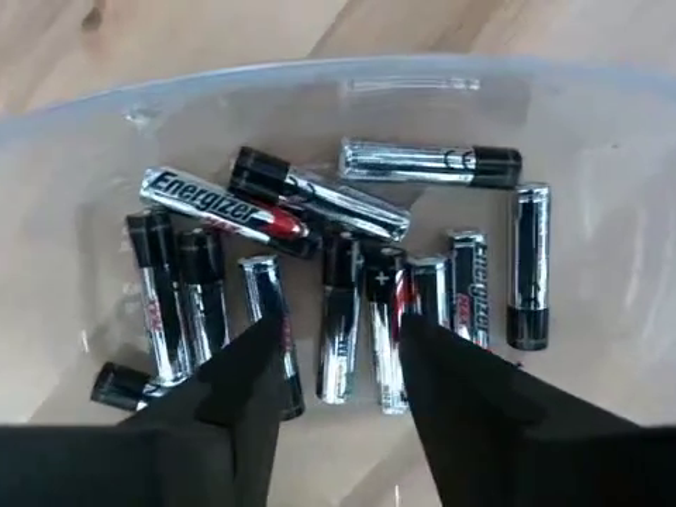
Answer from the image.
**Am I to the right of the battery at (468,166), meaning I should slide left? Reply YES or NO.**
NO

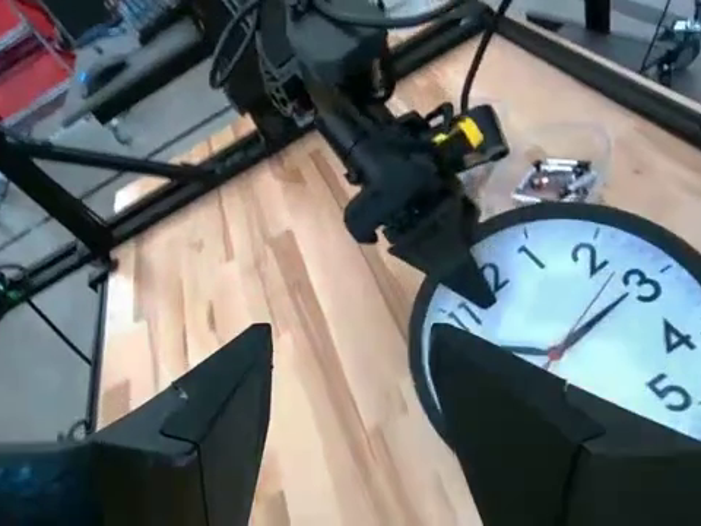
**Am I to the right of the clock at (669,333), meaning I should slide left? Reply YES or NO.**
NO

